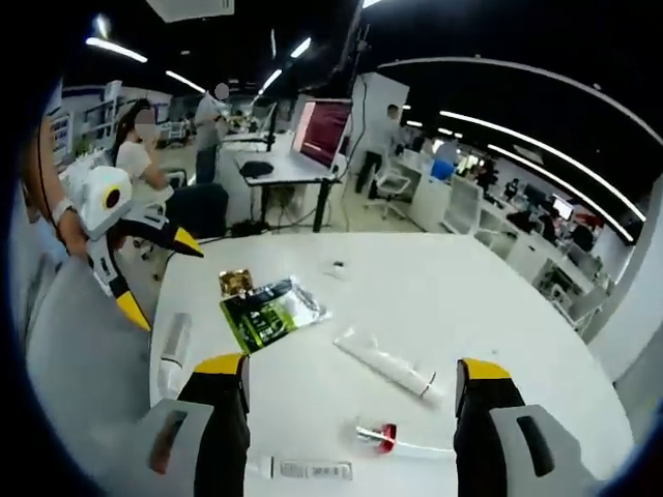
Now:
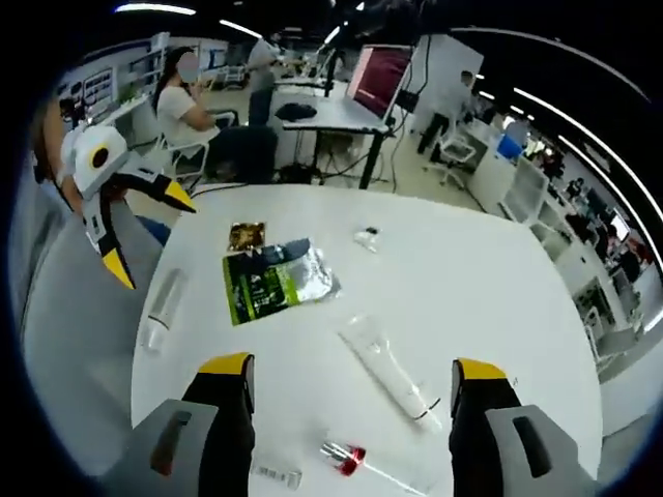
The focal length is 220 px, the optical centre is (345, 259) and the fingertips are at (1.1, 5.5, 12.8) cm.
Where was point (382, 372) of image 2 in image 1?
[381, 365]
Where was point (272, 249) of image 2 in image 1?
[261, 289]
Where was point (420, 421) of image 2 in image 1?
[425, 396]
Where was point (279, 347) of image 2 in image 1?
[290, 364]
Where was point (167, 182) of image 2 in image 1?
[174, 230]
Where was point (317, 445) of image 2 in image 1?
[353, 433]
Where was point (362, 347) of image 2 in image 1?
[358, 350]
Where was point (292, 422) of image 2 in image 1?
[322, 421]
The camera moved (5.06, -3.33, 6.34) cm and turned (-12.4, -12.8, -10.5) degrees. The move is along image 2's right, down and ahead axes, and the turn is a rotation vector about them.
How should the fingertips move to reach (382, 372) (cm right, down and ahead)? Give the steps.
Match in image 1: (381, 365)
Lens distortion: small
Without the rotation = (381, 365) rotated by (12.4, 12.8, 10.5) degrees = (413, 324)
Shift in y = 324 - 372 = -48 px
Pixels from centre = 324 - 259 = 65 px
Depth = (focal length * move down - pixels from centre * move ahead) / shift = (220 * (-3.33) - 65 * 6.34) / (-48) = (-732.6 - 412.1) / (-48) = -1144.7 / (-48) = 23.8 cm
Right of the camera: about 4.5 cm
Down from the camera: about 13.7 cm
From the fingertips = (right, down, depth) - fingertips = (4.5, 13.7, 23.8) - (1.1, 5.5, 12.8) = (3.4, 8.2, 11.0) cm
Between the fingers? no
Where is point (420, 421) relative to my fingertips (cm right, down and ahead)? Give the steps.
Match in image 1: (425, 396)
Lens distortion: too large to triangulate
Depth: about 19.8 cm
Right of the camera: about 8.9 cm
Down from the camera: about 19.4 cm
From the fingertips = (right, down, depth) - fingertips = (8.9, 19.4, 19.8) - (1.1, 5.5, 12.8) = (7.8, 13.9, 7.0) cm
Between the fingers? no
